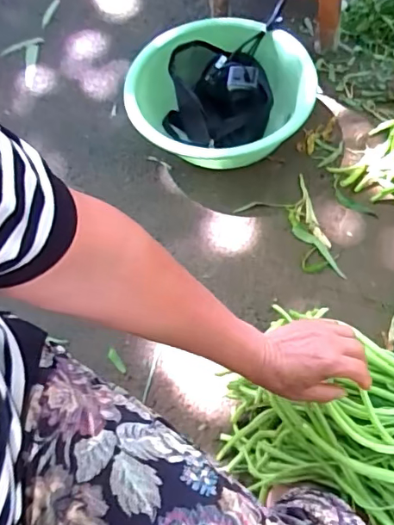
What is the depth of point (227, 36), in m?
0.920
